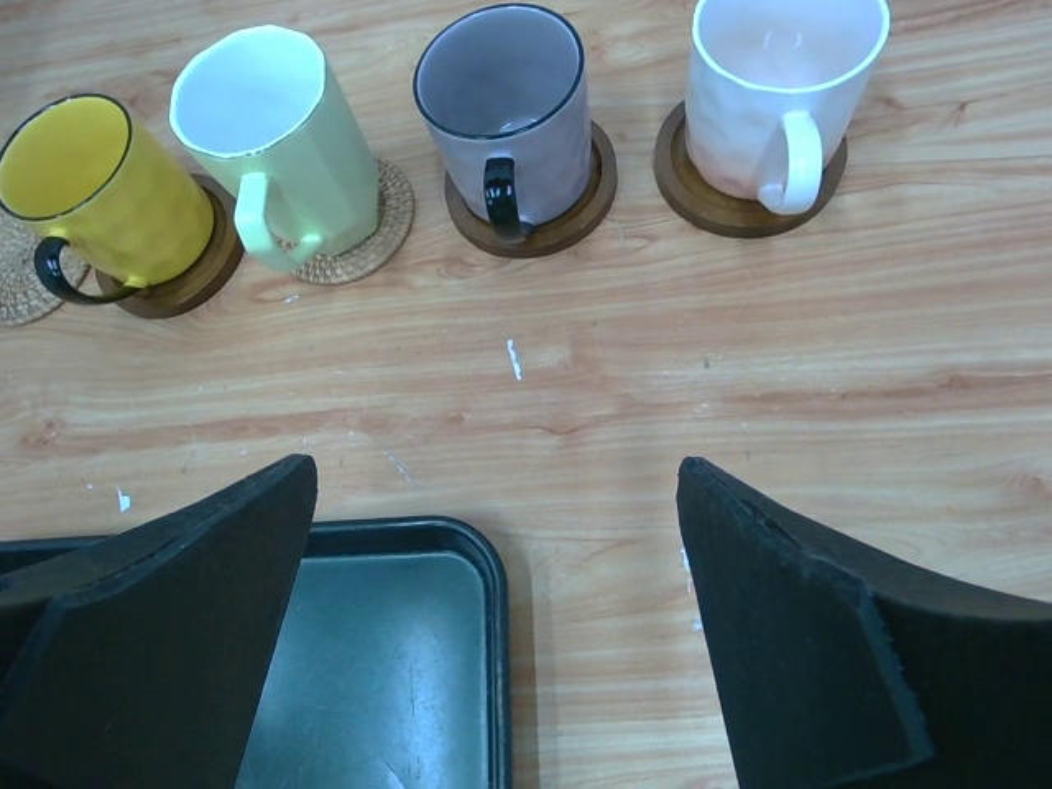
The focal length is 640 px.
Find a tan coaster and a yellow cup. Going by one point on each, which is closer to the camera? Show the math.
Tan coaster: at (27, 299), depth ~ 44.8 cm
Yellow cup: at (148, 206), depth ~ 37.4 cm
Compare the depths: 37.4 < 44.8
Closer to the camera: yellow cup
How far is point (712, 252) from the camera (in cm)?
37.3
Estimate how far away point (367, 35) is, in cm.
48.4
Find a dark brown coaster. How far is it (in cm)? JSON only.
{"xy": [710, 209], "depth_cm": 36.9}
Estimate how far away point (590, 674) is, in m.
0.307
